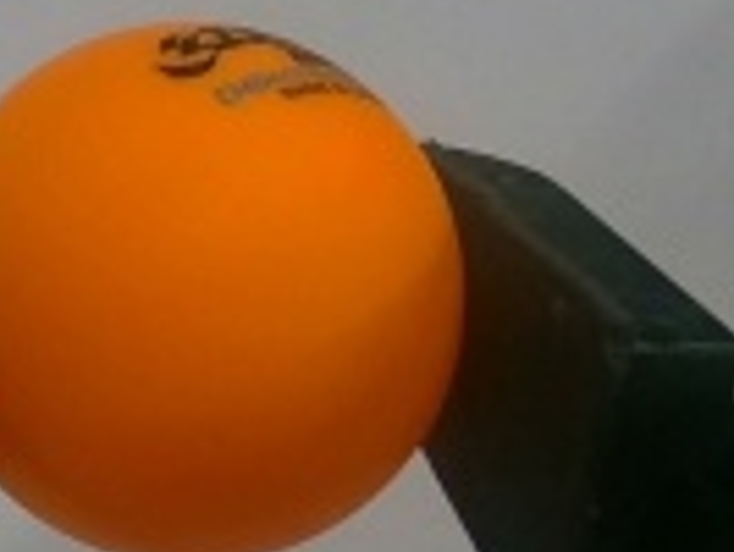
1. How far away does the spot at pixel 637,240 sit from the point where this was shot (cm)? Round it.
30 cm
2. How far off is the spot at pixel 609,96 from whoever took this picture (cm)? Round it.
32 cm
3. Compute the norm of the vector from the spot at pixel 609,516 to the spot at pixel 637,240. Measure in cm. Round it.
23 cm
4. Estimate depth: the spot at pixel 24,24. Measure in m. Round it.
0.24 m
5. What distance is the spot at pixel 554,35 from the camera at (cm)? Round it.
32 cm
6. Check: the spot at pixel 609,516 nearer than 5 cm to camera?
no
